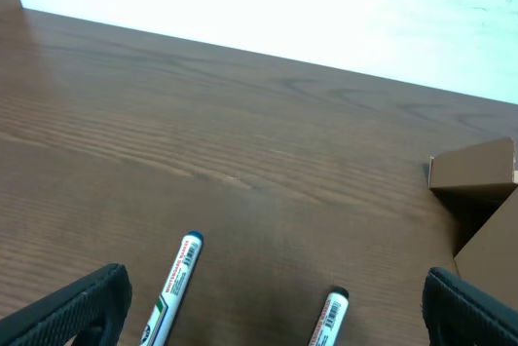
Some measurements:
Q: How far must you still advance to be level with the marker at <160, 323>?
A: 0.07 m more.
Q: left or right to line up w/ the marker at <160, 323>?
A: left
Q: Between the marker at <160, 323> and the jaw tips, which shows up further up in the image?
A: In the image, the jaw tips appear further up.
